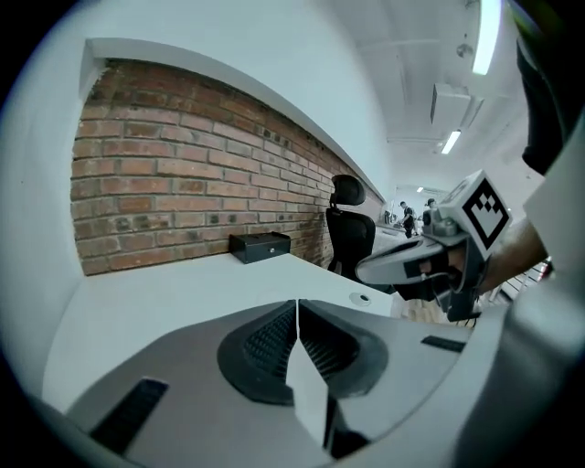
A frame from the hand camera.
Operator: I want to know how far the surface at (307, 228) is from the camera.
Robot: 38.5 inches
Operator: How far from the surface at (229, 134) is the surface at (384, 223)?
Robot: 166.2 inches
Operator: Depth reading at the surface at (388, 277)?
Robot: 5.2 inches
